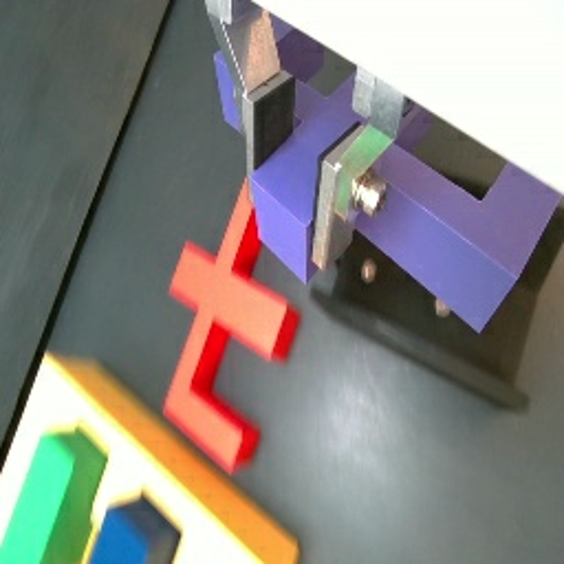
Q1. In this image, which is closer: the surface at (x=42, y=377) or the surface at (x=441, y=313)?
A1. The surface at (x=441, y=313).

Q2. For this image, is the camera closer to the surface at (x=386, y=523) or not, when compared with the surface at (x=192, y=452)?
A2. Yes.

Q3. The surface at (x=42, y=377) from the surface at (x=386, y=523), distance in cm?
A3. 27.9 centimeters.

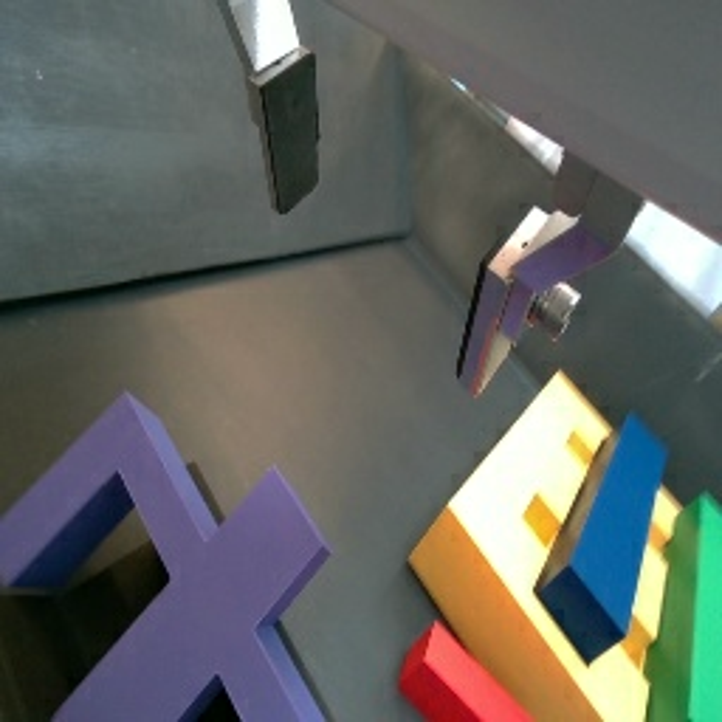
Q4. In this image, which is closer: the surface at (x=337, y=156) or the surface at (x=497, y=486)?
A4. The surface at (x=497, y=486).

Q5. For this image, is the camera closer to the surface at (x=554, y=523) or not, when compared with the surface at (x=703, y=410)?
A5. Yes.

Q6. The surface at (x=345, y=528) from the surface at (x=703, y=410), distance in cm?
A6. 38.6 centimeters.

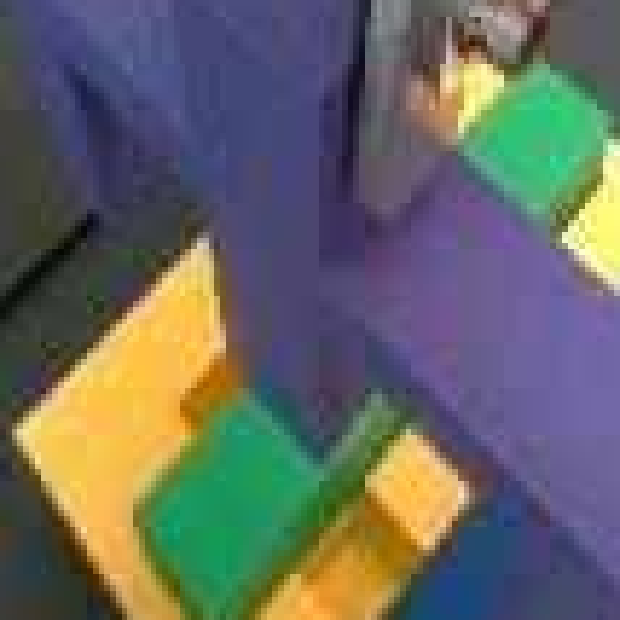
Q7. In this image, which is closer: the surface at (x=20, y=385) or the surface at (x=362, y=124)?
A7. The surface at (x=362, y=124).

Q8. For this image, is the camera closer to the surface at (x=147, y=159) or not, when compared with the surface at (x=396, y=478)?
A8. Yes.

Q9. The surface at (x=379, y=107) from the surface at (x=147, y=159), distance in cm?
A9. 11.9 centimeters.

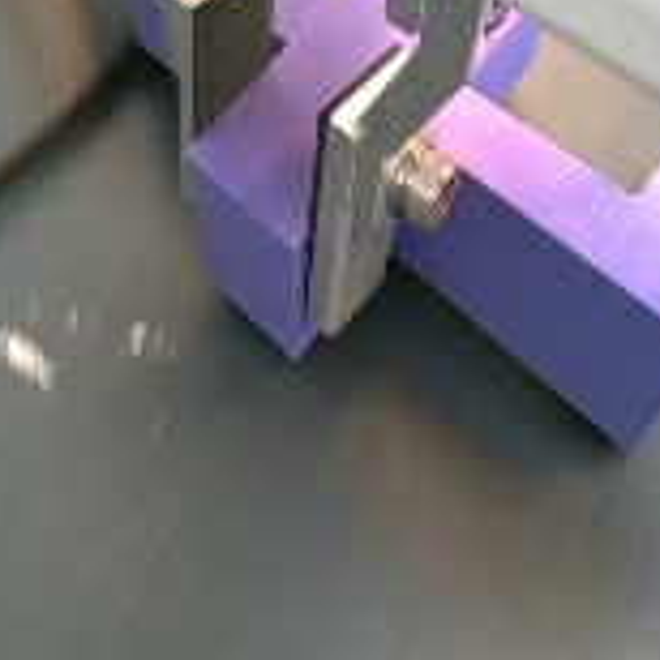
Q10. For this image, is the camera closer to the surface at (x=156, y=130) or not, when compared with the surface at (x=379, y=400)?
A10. No.

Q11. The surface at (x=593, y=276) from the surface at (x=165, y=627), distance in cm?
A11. 9.8 centimeters.

